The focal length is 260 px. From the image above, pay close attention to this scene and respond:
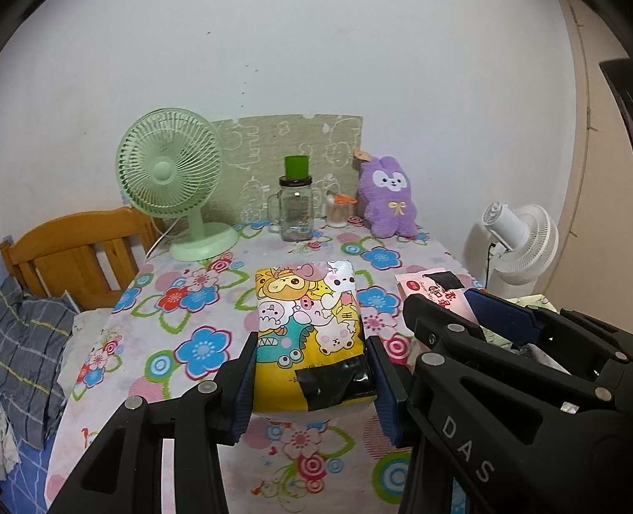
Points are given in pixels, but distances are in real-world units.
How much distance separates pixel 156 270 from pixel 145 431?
0.52m

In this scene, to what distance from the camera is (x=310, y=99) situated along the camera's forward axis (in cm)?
55.2

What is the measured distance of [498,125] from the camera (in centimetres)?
62.2

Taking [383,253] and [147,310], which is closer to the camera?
[147,310]

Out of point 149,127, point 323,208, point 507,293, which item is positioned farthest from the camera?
point 507,293

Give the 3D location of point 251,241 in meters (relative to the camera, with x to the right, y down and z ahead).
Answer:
(-0.150, -0.036, 0.582)

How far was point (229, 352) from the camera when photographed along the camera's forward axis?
1.002ft

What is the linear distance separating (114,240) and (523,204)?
146.7cm

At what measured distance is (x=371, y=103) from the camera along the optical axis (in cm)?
57.2

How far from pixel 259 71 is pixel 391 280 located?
0.57 meters

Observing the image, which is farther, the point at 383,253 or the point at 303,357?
the point at 383,253

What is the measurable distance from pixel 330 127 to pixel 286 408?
2.108 ft

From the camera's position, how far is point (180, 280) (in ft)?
1.47

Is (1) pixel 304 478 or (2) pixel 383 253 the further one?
(2) pixel 383 253

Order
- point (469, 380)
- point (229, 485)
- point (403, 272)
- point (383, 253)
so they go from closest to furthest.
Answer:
point (469, 380)
point (229, 485)
point (403, 272)
point (383, 253)

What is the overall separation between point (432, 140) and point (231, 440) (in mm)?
789

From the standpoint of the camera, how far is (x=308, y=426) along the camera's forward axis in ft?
0.73

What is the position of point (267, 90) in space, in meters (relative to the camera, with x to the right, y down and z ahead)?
(-0.117, -0.409, 0.524)

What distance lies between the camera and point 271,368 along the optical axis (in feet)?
0.30

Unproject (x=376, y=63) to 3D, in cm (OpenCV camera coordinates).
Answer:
(15.5, -50.5, 51.5)

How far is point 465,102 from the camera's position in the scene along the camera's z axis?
22.91 inches

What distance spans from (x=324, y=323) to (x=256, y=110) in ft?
1.98

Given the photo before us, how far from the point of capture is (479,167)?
27.29 inches
